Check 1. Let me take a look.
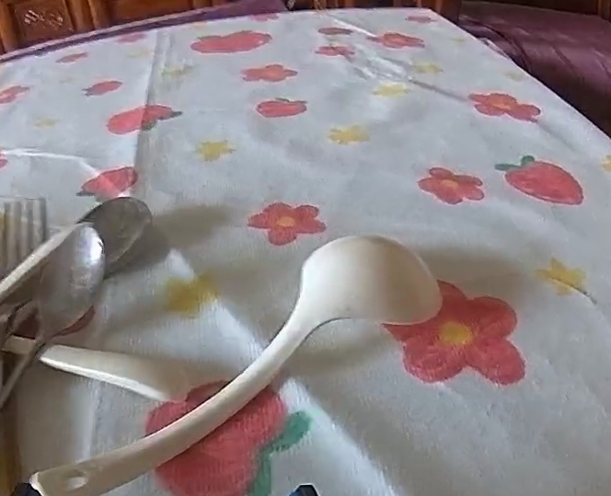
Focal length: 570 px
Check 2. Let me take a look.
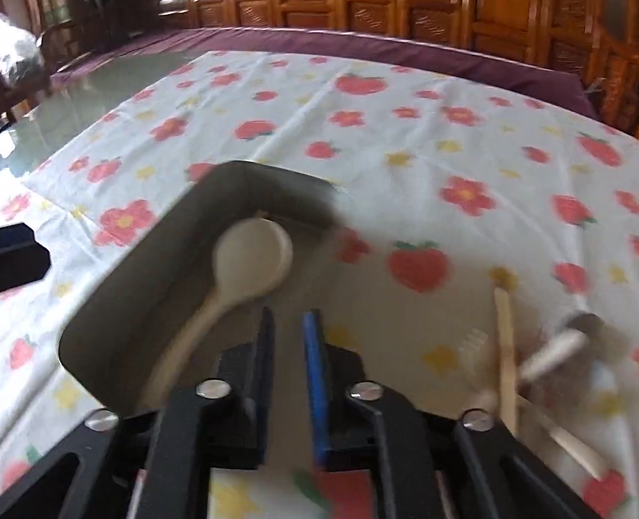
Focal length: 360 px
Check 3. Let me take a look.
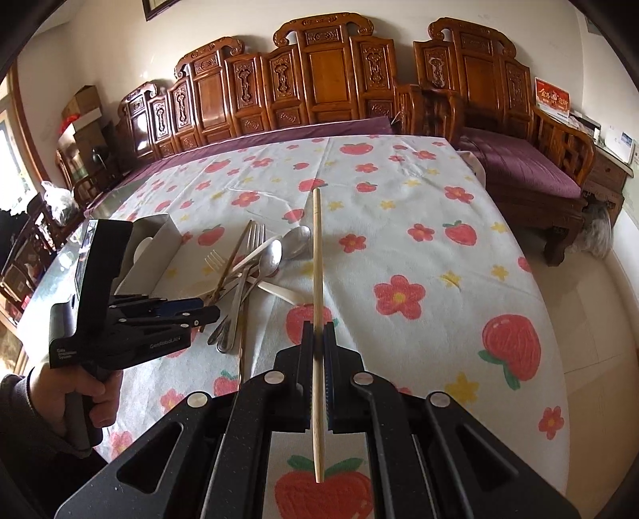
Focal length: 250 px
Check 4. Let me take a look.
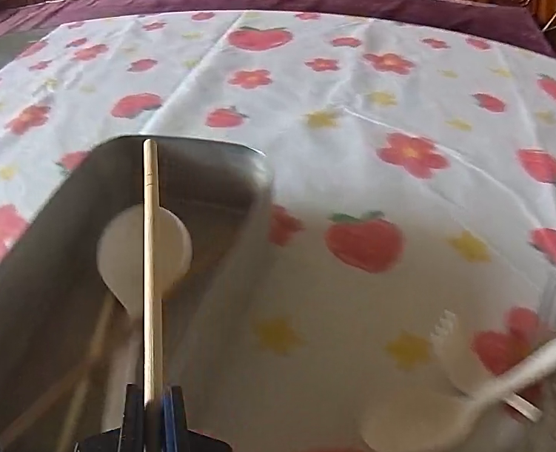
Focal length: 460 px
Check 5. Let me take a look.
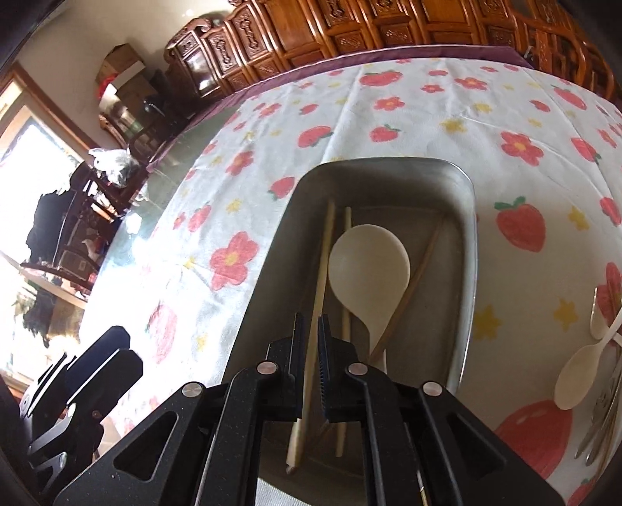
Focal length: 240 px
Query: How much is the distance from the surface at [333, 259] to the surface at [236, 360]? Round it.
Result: 9 cm
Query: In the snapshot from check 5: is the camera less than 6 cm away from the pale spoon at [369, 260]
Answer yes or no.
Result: no
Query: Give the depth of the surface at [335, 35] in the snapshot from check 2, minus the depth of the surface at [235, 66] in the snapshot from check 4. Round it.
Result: 56 cm
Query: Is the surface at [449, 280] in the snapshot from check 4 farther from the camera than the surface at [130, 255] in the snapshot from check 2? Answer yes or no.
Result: yes
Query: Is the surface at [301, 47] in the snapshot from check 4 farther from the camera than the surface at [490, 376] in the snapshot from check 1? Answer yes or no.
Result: yes
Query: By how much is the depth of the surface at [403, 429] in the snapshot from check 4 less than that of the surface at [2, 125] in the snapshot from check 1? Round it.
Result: 21 cm
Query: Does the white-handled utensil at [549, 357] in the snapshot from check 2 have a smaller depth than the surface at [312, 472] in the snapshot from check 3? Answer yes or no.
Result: no
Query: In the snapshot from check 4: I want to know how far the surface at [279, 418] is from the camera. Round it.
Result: 21 cm
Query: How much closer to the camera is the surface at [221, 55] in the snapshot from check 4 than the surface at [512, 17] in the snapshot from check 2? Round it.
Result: 32 cm
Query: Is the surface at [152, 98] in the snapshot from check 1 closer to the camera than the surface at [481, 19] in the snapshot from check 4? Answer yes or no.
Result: yes
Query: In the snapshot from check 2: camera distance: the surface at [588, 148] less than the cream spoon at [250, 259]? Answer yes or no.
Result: no
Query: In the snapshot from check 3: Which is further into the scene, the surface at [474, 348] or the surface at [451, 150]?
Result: the surface at [451, 150]
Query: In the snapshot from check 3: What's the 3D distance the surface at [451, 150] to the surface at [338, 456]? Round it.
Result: 63 cm
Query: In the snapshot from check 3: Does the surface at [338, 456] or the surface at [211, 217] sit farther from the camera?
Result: the surface at [211, 217]
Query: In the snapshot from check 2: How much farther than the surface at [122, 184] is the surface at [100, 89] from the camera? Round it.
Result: 24 cm
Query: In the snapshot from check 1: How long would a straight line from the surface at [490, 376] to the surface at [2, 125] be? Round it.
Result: 41 cm
